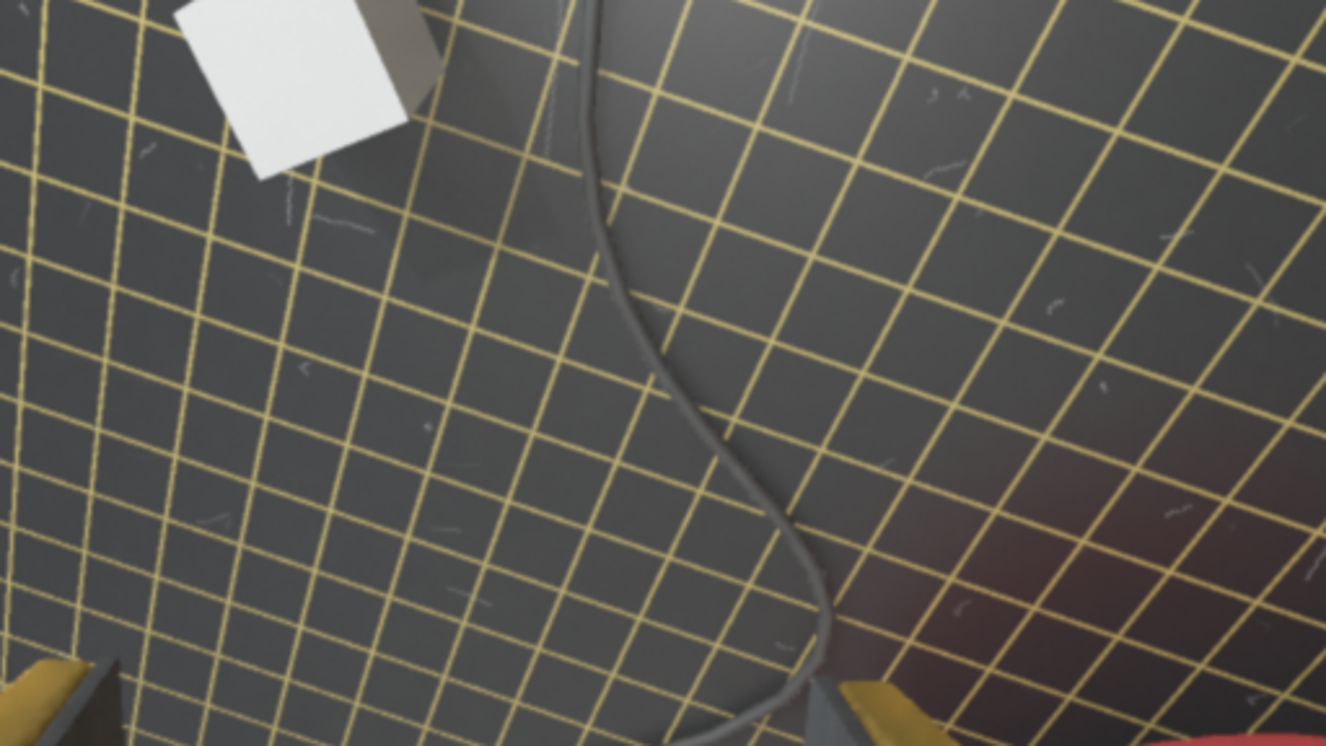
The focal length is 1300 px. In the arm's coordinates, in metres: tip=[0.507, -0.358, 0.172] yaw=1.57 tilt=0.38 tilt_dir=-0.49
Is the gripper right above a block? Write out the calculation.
Block: pixel (314, 47)
Spot straight below the gripper: (598, 280)
Gap right in the image ≈ -0.043 m
Gap up in the image ≈ 0.044 m
Image right, in the arm's axes = (cos(yaw), sin(yaw)) = (cos(1.57), sin(1.57)) = (0.001, 1.000)
Image up, in the arm's axes = (-sin(yaw), cos(yaw)) = (-1.000, 0.001)
Move = gap right × image right + gap up × image up = -0.043 × (0.001, 1.000) + 0.044 × (-1.000, 0.001) = (-0.044, -0.043) m
New position = tip + move = (0.507, -0.358) + (-0.044, -0.043) = (0.463, -0.401) m
Distance to move = √((-0.044)² + (-0.043)²) = 0.062 m
Lined up (within 0.02 m)? 0.062 ≥ 0.02, so no
